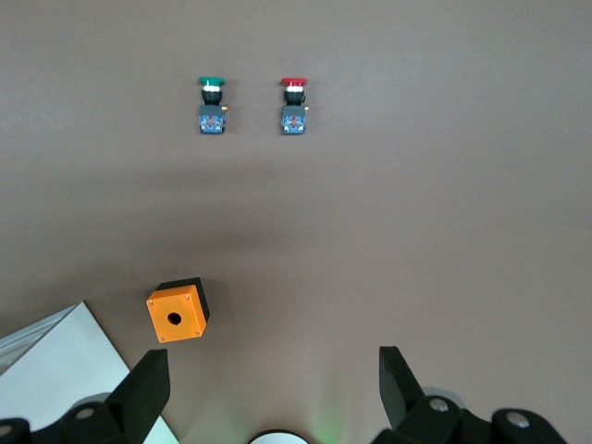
**Question:** Please give distance of the surface at column 127, row 403 from the surface at column 155, row 159.
**Answer:** Around 50.2 centimetres.

**Question:** Please give distance of the surface at column 470, row 303 from the surface at column 275, row 67.
**Answer:** Around 51.9 centimetres.

**Question:** Please give distance of the surface at column 235, row 162 from the surface at column 68, row 362.
**Answer:** Around 39.4 centimetres.

**Question:** depth of the surface at column 470, row 303
**Answer:** Close to 63.7 centimetres.

**Question:** Estimate the distance from the camera to the surface at column 127, row 403.
**Answer:** 11.4 centimetres.

**Question:** I'd like the distance from the camera to the surface at column 275, row 67.
**Answer:** About 52.4 centimetres.

**Question:** Could you estimate how far the surface at column 155, row 159 is from the camera?
**Answer:** It's 56.0 centimetres away.

